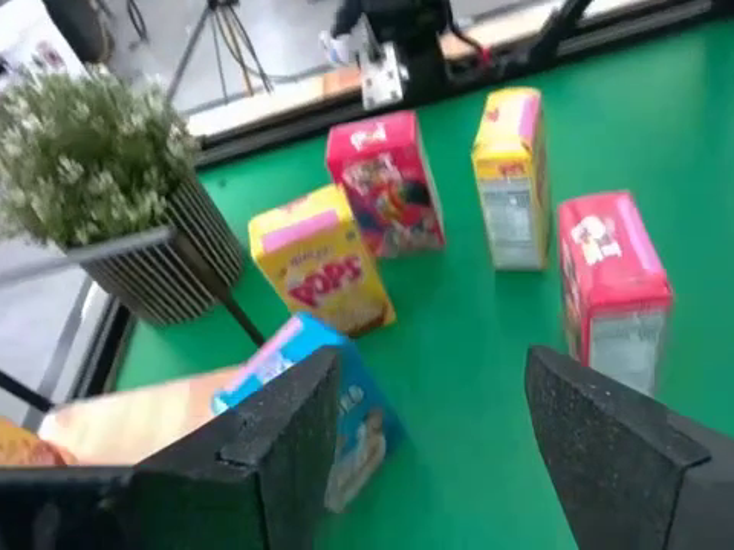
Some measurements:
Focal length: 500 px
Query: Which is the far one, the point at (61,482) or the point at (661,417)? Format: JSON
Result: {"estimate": "point at (661,417)"}
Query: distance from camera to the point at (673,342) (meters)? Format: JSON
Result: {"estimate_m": 0.329}
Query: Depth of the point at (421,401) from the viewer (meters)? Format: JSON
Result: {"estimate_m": 0.361}
